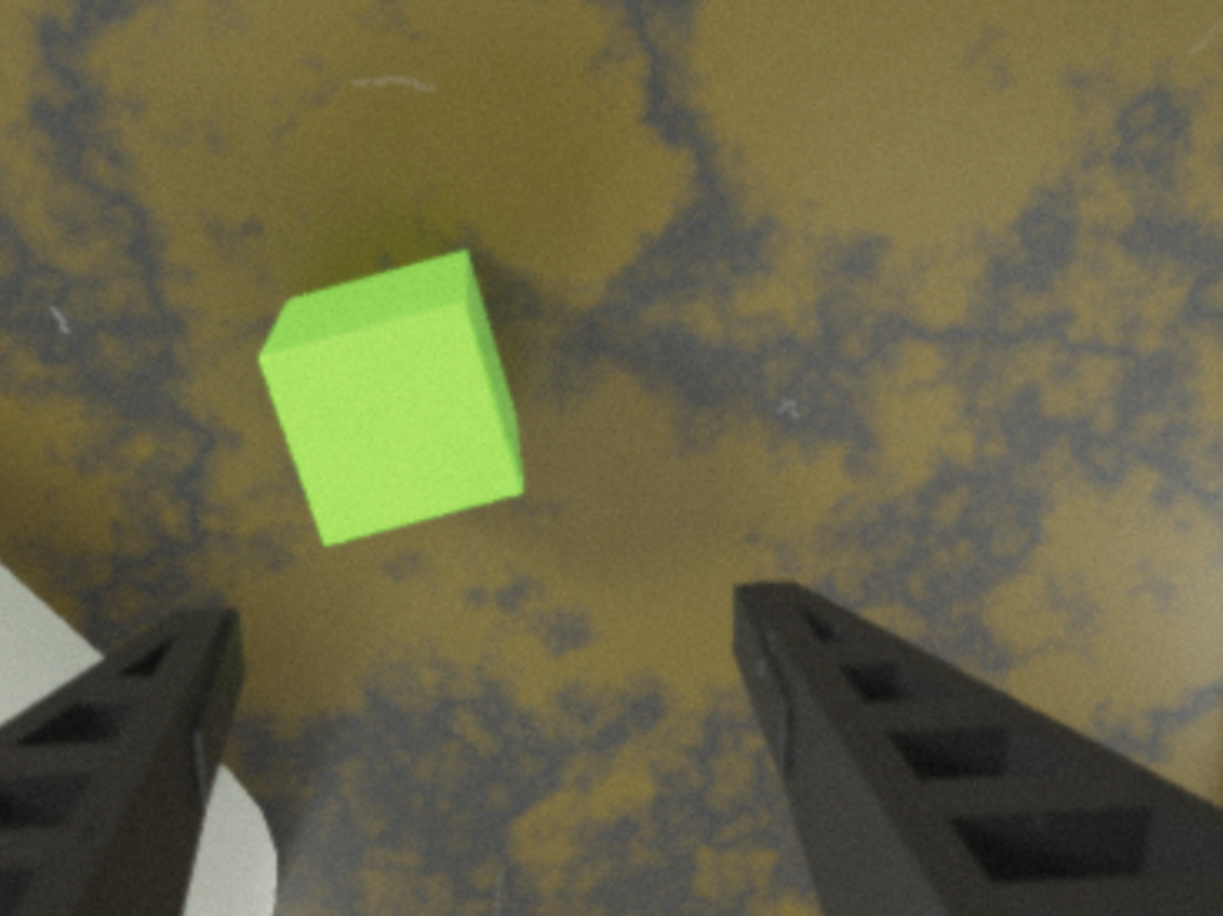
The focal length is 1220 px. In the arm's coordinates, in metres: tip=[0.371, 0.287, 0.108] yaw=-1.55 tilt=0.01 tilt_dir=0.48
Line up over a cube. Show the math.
Cube: pixel (394, 398)
Spot straight below the gripper: (483, 441)
Offset right in the picture ~ -0.012 m
Offset up in the picture ~ 0.006 m
Picture right, in the arm's axes = (cos(yaw), sin(yaw)) = (cos(-1.55), sin(-1.55)) = (0.021, -1.000)
Picture up, in the arm's axes = (-sin(yaw), cos(yaw)) = (1.000, 0.021)
Move = offset right * picture right + offset up * picture up = -0.012 * (0.021, -1.000) + 0.006 * (1.000, 0.021) = (0.006, 0.012) m
Goal = tip + move = (0.371, 0.287) + (0.006, 0.012) = (0.377, 0.299) m
Length of the move = sqrt(0.006**2 + 0.012**2) = 0.013 m
Lined up already (within 0.02 m)? 0.013 < 0.02, so yes
